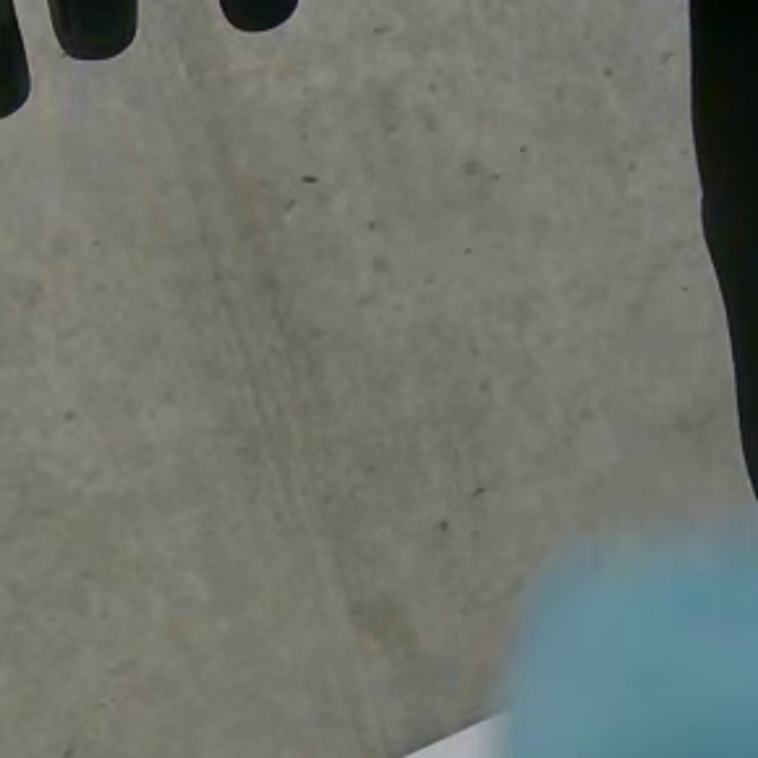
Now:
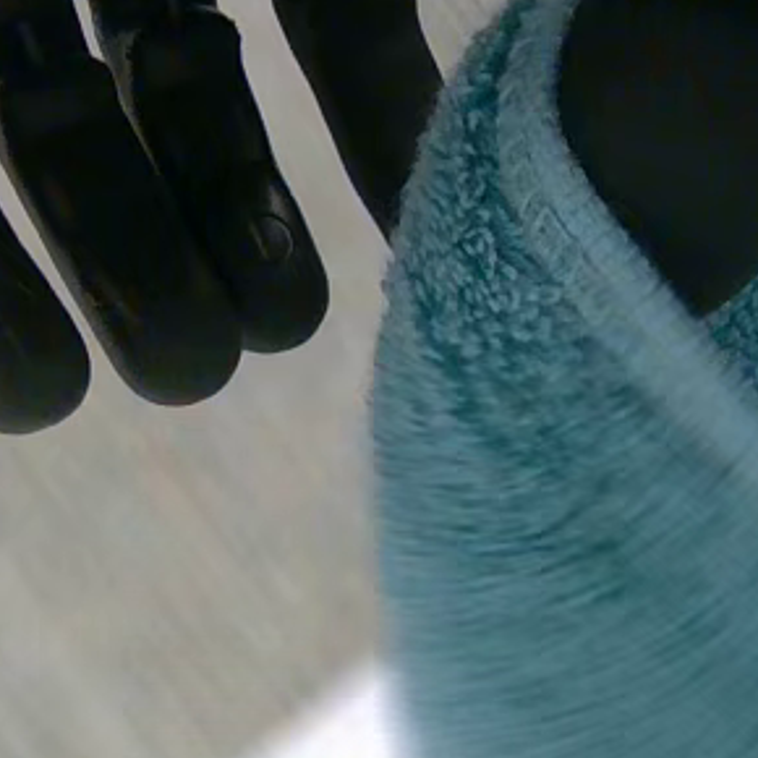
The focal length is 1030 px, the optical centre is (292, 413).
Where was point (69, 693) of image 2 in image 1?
out of view
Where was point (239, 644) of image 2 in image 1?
out of view
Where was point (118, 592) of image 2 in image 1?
out of view
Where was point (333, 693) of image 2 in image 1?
out of view
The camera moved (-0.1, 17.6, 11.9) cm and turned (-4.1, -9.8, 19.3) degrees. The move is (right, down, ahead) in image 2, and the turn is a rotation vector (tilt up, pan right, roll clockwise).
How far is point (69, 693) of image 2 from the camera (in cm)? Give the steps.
Match in image 1: out of view, so can't triangulate
Depth ~ 58.3 cm
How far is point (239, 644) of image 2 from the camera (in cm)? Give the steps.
Match in image 1: out of view, so can't triangulate
Depth ~ 59.5 cm
